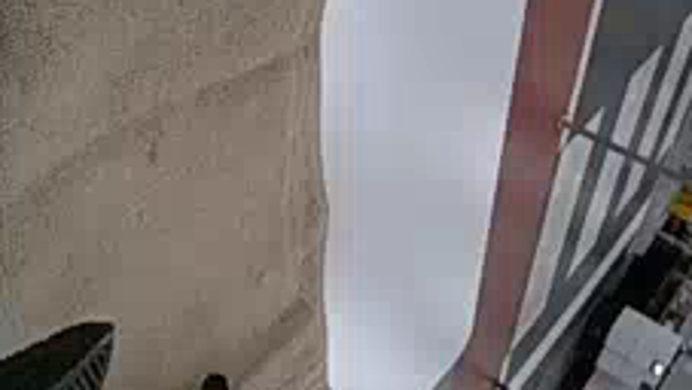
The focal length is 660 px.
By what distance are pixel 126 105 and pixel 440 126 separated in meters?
0.294

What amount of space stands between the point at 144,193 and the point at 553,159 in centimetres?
346.0

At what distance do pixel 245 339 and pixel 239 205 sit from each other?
107 mm

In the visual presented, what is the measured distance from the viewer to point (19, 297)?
266 mm

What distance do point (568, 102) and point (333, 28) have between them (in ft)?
10.393

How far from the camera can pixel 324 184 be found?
16.22 inches

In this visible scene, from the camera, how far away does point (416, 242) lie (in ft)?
1.928

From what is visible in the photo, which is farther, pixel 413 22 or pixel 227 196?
pixel 413 22

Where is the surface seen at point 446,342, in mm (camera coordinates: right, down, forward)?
(124, 180, 815)

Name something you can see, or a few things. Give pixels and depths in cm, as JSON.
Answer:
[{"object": "cloth", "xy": [175, 141], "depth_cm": 30.0}]

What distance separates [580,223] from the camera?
4.650 metres

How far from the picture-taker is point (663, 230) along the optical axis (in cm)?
723.4

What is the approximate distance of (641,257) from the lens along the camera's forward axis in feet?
23.828

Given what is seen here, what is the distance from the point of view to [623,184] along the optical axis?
513.1cm

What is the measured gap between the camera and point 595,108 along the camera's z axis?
366.5 centimetres

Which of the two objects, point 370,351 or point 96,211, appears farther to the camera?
point 370,351

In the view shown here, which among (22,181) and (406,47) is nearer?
(22,181)

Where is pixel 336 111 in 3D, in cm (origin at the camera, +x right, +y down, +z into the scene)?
(-0.5, -5.1, 39.5)
